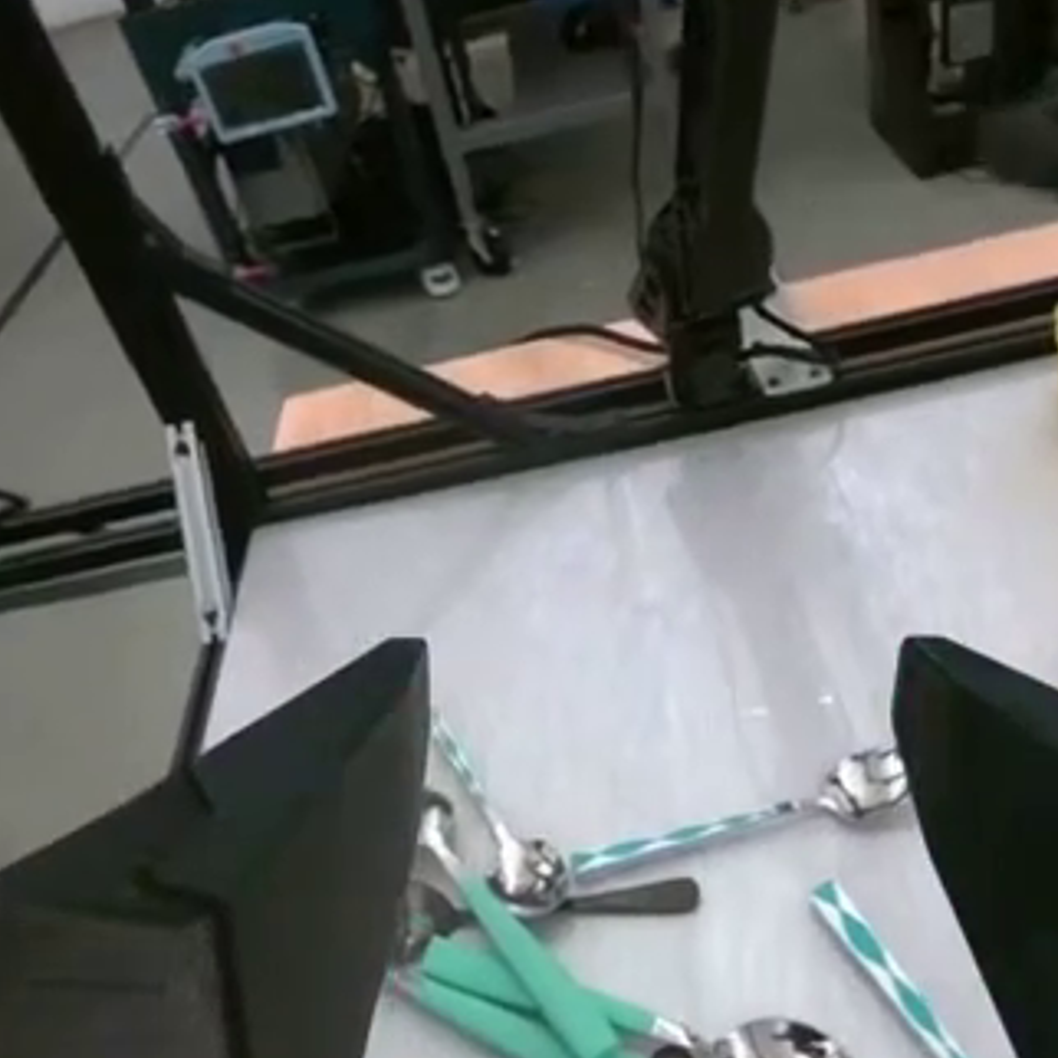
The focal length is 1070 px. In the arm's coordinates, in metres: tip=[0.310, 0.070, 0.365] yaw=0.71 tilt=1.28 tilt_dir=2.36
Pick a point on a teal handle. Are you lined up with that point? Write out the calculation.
Teal handle: pixel (570, 1013)
Where the gripper would land if lowered straight down: below the image
Offset right in the image ≈ -0.097 m
Offset up in the image ≈ 0.143 m
Image right, in the arm's axes = (cos(yaw), sin(yaw)) = (cos(0.71), sin(0.71)) = (0.758, 0.652)
Image up, in the arm's axes = (-sin(yaw), cos(yaw)) = (-0.652, 0.758)
Move = offset right * image right + offset up * image up = -0.097 * (0.758, 0.652) + 0.143 * (-0.652, 0.758) = (-0.167, 0.045) m
Target = tip + move = (0.310, 0.070) + (-0.167, 0.045) = (0.143, 0.115) m
Distance to move = sqrt((-0.167)^2 + 0.045^2) = 0.173 m
Lined up (within 0.02 m)? 0.173 >= 0.02, so no
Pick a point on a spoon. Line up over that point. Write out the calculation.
Spoon: pixel (862, 796)
Where the gripper would land if lowered straight down: below the image
Offset right in the image ≈ 0.042 m
Offset up in the image ≈ 0.236 m
Image right, in the arm's axes = (cos(yaw), sin(yaw)) = (cos(0.71), sin(0.71)) = (0.758, 0.652)
Image up, in the arm's axes = (-sin(yaw), cos(yaw)) = (-0.652, 0.758)
Move = offset right * image right + offset up * image up = 0.042 * (0.758, 0.652) + 0.236 * (-0.652, 0.758) = (-0.122, 0.206) m
Target = tip + move = (0.310, 0.070) + (-0.122, 0.206) = (0.188, 0.276) m
Distance to move = sqrt((-0.122)^2 + 0.206^2) = 0.239 m
Lined up before the move (within 0.02 m)? 0.239 >= 0.02, so no
